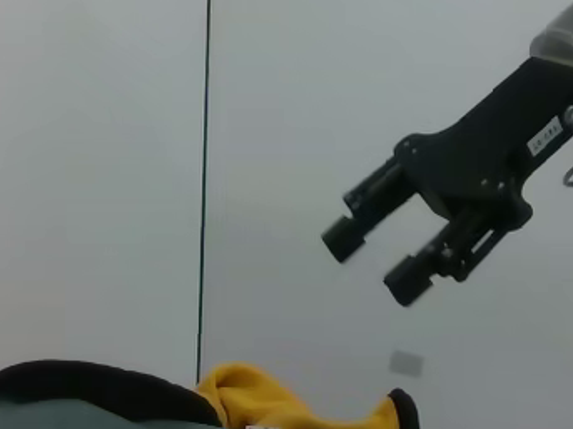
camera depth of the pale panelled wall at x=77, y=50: 74 centimetres
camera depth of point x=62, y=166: 72 centimetres
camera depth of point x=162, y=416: 56 centimetres
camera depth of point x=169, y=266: 89 centimetres
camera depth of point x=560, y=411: 90 centimetres
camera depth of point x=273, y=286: 95 centimetres
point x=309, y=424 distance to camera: 58 centimetres
